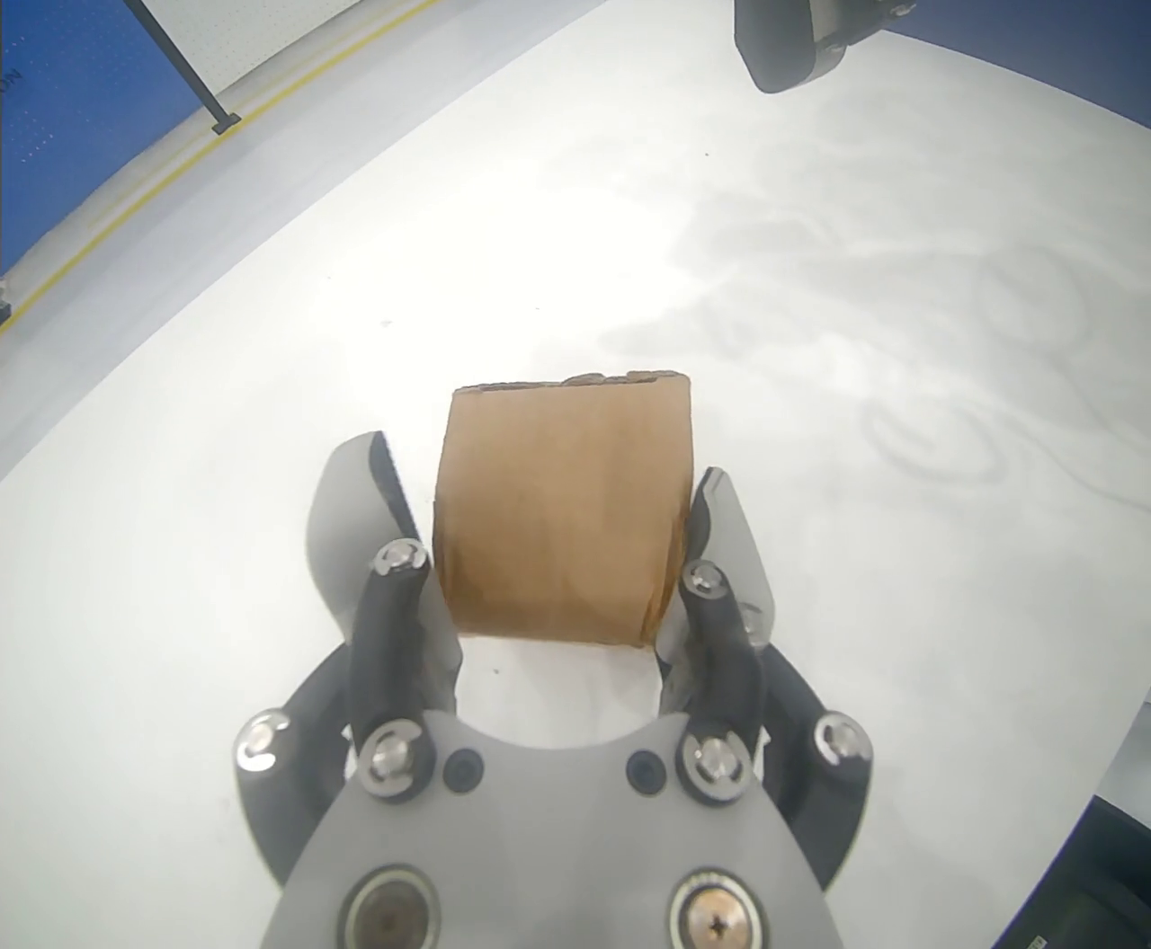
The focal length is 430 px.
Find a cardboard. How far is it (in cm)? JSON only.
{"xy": [561, 485], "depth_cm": 11.6}
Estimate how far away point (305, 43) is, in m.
2.145
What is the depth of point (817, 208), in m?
0.259
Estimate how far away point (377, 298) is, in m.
0.316
